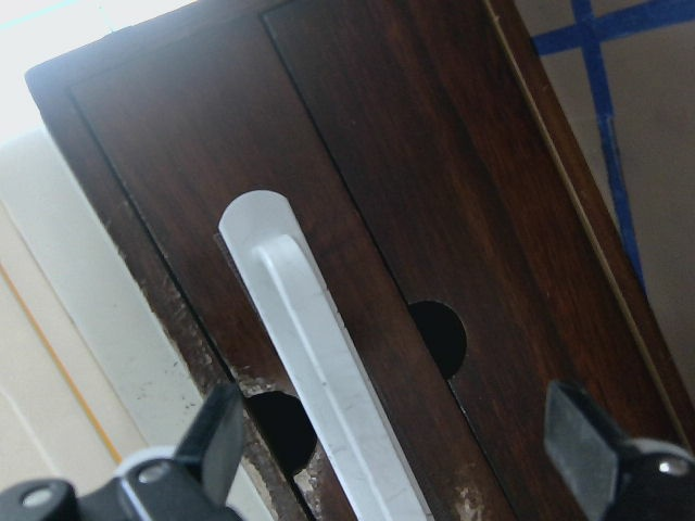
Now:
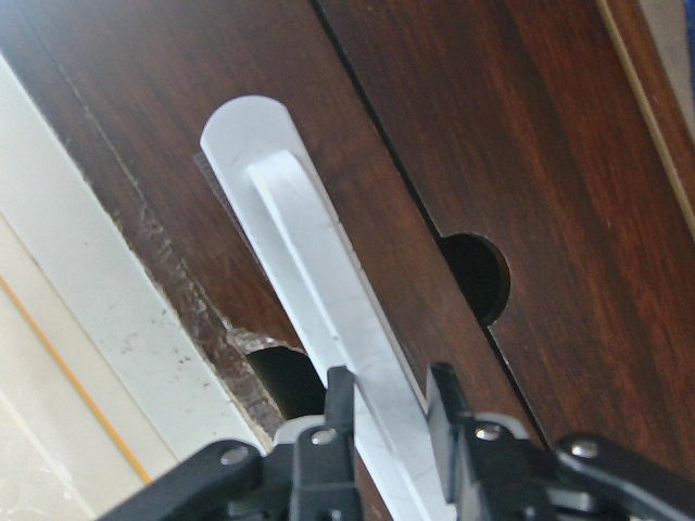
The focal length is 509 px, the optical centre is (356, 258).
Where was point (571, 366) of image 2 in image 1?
[520, 416]
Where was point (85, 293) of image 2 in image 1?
[110, 346]
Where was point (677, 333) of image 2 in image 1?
[610, 389]
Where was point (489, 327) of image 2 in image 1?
[449, 380]
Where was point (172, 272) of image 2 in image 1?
[185, 331]
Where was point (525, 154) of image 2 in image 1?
[478, 237]
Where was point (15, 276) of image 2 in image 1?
[53, 330]
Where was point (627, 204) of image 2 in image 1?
[563, 279]
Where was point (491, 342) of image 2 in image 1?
[451, 393]
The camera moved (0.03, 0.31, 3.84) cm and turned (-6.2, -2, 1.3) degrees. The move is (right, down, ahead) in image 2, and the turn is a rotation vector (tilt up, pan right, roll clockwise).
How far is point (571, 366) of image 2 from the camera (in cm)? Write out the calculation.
In image 1: (520, 416)
Lens distortion: small
Corrected for the turn = (520, 416) rotated by (6.2, 2, -1.3) degrees = (538, 355)
Shift in x = 538 - 571 = -33 px
Pixels from centre = 538 - 356 = 182 px
Depth = (focal length · move right - pixels from centre · move ahead) / shift = (509 · 0.03 - 182 · 3.84) / (-33) = (15.27 - 698.88) / (-33) = -683.61 / (-33) = 20.7 cm
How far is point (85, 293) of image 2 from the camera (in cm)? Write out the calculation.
In image 1: (110, 346)
Lens distortion: small
Corrected for the turn = (110, 346) rotated by (6.2, 2, -1.3) degrees = (136, 294)
Shift in x = 136 - 85 = 51 px
Pixels from centre = 136 - 356 = -220 px
Depth = (focal length · move right - pixels from centre · move ahead) / shift = (509 · 0.03 - (-220) · 3.84) / 51 = (15.27 - (-844.8)) / 51 = 860.07 / 51 = 16.9 cm
